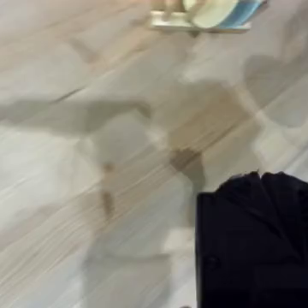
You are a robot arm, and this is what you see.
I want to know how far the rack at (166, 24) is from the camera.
The camera is 34.6 centimetres from the rack at (166, 24).
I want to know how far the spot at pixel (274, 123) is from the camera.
The camera is 40.5 centimetres from the spot at pixel (274, 123).
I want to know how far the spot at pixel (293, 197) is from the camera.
The camera is 15.7 centimetres from the spot at pixel (293, 197).
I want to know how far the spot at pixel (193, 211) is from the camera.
The camera is 37.1 centimetres from the spot at pixel (193, 211).
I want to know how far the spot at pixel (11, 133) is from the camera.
The camera is 31.8 centimetres from the spot at pixel (11, 133).
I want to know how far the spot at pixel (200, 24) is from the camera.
The camera is 33.2 centimetres from the spot at pixel (200, 24).
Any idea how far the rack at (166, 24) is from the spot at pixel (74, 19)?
~9.6 centimetres
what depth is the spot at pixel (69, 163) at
It's roughly 33.3 centimetres from the lens.
